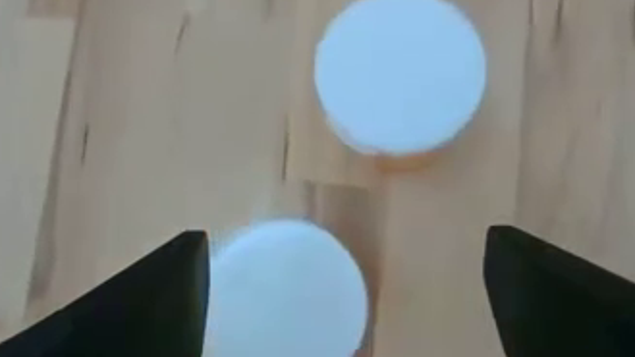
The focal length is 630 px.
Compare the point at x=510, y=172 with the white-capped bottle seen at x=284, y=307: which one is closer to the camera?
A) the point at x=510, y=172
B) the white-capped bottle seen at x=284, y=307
B
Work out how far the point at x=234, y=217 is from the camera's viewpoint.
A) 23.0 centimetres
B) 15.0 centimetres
A
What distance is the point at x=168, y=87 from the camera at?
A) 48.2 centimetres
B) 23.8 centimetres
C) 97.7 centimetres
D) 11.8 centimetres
B
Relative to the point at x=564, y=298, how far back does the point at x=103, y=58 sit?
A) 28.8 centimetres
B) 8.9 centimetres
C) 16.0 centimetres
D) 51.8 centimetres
C
